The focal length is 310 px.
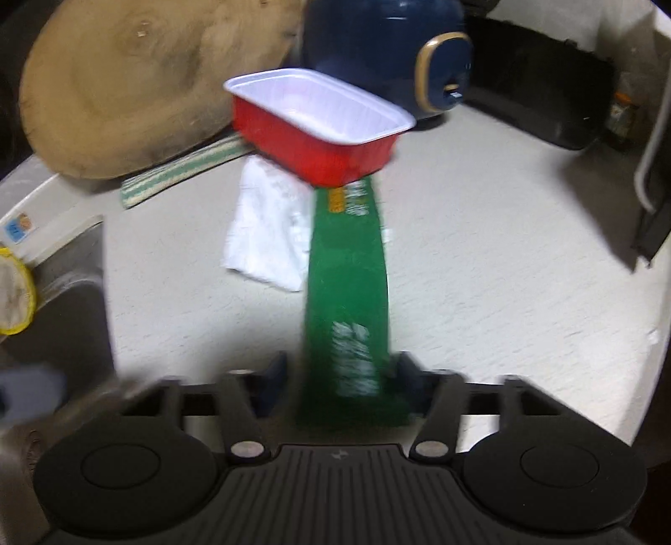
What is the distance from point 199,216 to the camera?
0.269 metres

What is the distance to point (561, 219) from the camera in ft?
0.820

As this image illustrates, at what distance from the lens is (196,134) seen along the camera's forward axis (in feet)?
1.062

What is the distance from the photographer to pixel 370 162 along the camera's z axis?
10.09 inches

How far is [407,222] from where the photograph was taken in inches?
9.75

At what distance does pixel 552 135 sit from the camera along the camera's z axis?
0.345 meters

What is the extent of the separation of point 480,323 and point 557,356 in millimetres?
61

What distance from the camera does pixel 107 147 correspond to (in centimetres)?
27.5

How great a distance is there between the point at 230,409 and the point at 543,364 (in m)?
0.184

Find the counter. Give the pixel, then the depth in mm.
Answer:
[503, 260], 219 mm

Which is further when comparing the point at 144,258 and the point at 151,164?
the point at 151,164

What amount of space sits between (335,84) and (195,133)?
0.179 m

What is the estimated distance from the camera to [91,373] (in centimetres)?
18.1

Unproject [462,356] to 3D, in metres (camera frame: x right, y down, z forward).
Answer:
(0.074, 0.044, 0.173)

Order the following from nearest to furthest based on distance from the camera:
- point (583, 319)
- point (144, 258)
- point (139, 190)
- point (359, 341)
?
point (359, 341) → point (583, 319) → point (144, 258) → point (139, 190)

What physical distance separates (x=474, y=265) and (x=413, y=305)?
6.2cm

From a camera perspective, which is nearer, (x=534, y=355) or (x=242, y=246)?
(x=534, y=355)

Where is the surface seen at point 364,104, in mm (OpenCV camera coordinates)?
(24, -169, 262)

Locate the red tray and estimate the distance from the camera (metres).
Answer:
[319, 134], 0.210 metres
